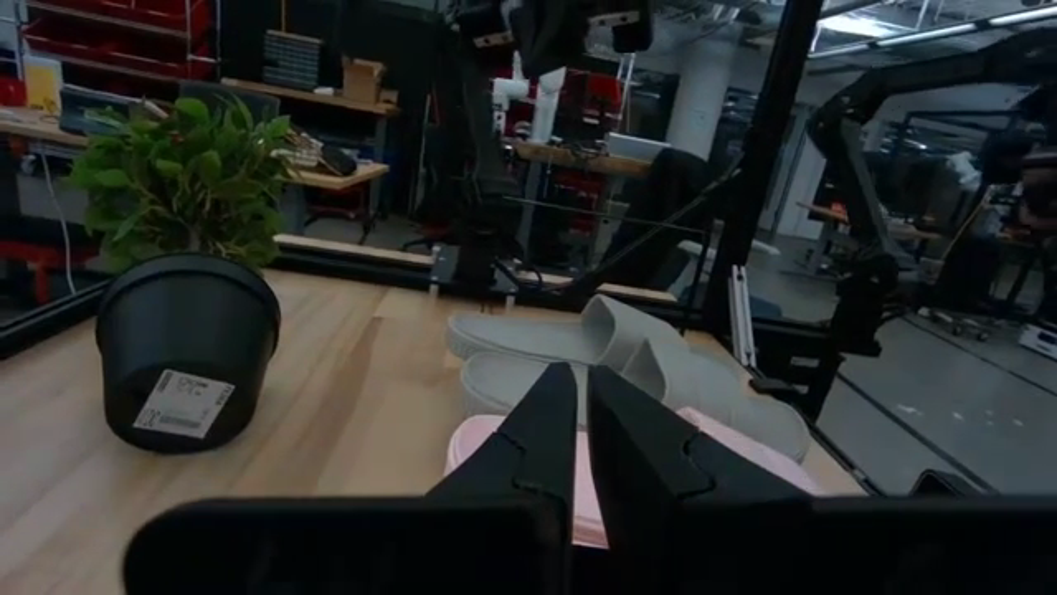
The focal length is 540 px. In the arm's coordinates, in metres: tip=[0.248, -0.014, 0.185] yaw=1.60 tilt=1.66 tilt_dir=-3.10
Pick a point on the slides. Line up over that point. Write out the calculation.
Slides: pixel (628, 357)
Where the gripper would land: below the image
Gap right in the image ≈ 0.087 m
Gap up in the image ≈ 0.306 m
Image right, in the arm's axes = (cos(yaw), sin(yaw)) = (cos(1.60), sin(1.60)) = (-0.029, 1.000)
Image up, in the arm's axes = (-sin(yaw), cos(yaw)) = (-1.000, -0.029)
Move = gap right × image right + gap up × image up = 0.087 × (-0.029, 1.000) + 0.306 × (-1.000, -0.029) = (-0.309, 0.078) m
New position = tip + move = (0.248, -0.014) + (-0.309, 0.078) = (-0.061, 0.064) m
Length of the move = √((-0.309)² + 0.078²) = 0.319 m
Lined up to begin with (within 0.02 m)? 0.319 ≥ 0.02, so no
